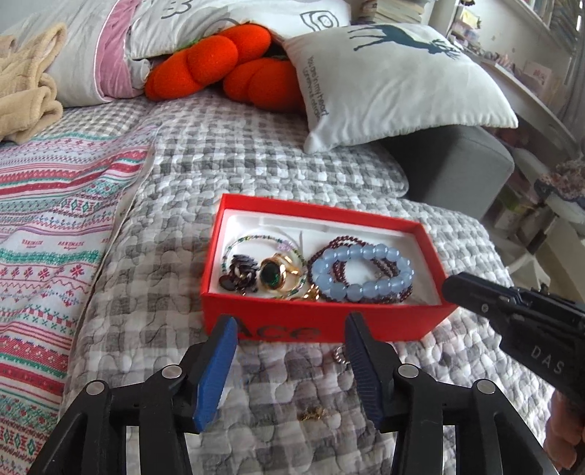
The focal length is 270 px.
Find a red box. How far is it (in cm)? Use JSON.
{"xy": [263, 319], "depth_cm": 16.1}
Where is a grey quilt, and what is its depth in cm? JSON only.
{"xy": [216, 145], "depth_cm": 39.3}
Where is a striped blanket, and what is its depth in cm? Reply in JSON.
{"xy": [65, 195], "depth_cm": 28.8}
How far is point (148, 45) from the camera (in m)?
0.514
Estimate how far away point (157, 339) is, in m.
0.166
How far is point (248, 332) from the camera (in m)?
0.175
